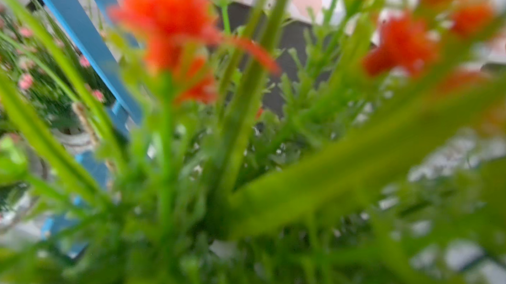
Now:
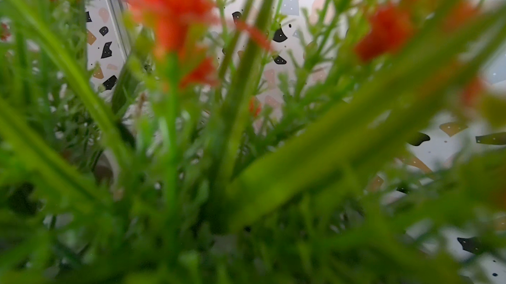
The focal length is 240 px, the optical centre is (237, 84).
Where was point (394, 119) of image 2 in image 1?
moved
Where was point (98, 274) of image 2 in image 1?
on the gripper
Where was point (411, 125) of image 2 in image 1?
moved
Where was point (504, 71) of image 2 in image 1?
out of view
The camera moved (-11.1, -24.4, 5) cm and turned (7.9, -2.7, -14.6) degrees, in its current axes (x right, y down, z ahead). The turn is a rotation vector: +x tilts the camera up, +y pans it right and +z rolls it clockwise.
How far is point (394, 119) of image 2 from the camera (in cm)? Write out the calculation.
Match in image 1: it moved, so can't triangulate
Depth ≈ 4.5 cm
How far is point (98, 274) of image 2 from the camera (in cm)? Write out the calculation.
Match in image 1: it moves with the camera, so can't triangulate
Depth ≈ 5.1 cm
